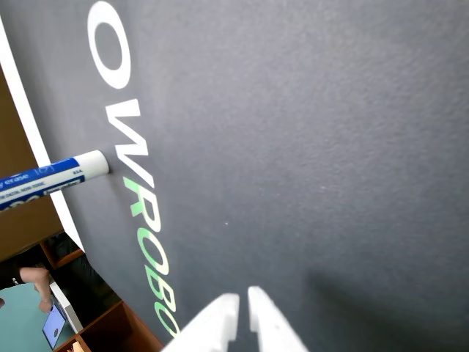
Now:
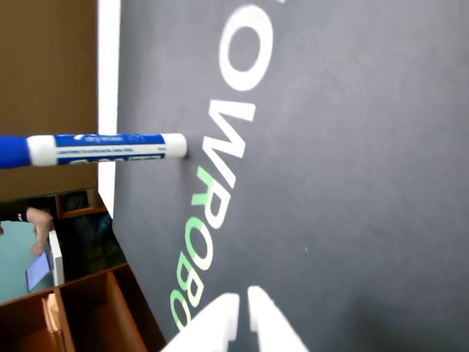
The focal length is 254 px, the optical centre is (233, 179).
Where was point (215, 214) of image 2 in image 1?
[152, 218]
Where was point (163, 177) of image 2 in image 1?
[103, 198]
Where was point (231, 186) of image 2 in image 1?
[153, 186]
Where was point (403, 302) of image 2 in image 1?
[310, 246]
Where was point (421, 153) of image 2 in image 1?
[268, 98]
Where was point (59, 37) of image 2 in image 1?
out of view
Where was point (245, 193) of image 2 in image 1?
[167, 190]
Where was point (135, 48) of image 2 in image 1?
[33, 78]
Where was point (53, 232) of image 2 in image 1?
[54, 283]
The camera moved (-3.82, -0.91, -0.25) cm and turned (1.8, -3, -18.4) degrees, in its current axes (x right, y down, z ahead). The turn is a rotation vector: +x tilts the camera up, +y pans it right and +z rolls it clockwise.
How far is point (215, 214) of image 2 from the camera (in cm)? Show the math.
Same point in image 1: (152, 218)
Lens distortion: small
Without the rotation = (152, 218) rotated by (-1.8, 3, 18.4) degrees = (157, 200)
Shift in x = 157 - 215 = -58 px
Pixels from centre = 157 - 233 = -76 px
Depth = (focal length · move right - pixels from centre · move ahead) / shift = (254 · (-3.82) - (-76) · (-0.25)) / (-58) = (-970.28 - 19) / (-58) = -989.28 / (-58) = 17.1 cm
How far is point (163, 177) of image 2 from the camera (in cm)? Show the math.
Same point in image 1: (103, 198)
Lens distortion: small
Without the rotation = (103, 198) rotated by (-1.8, 3, 18.4) degrees = (119, 166)
Shift in x = 119 - 163 = -44 px
Pixels from centre = 119 - 233 = -114 px
Depth = (focal length · move right - pixels from centre · move ahead) / shift = (254 · (-3.82) - (-114) · (-0.25)) / (-44) = (-970.28 - 28.5) / (-44) = -998.78 / (-44) = 22.7 cm
